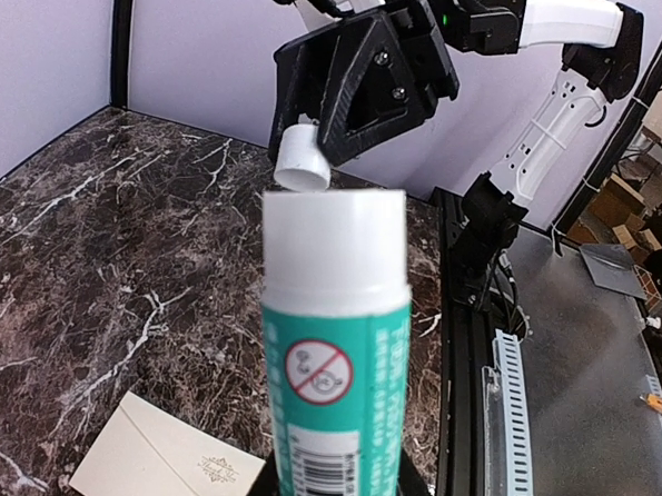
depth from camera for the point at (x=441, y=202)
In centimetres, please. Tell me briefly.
71.4 cm or so.

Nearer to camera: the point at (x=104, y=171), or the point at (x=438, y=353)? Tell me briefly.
The point at (x=438, y=353) sits closer.

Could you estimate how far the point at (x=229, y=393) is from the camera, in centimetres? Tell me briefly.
Somewhere near 34.2 cm.

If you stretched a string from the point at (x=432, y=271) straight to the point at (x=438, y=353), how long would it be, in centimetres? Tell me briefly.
I'd say 14.5 cm.

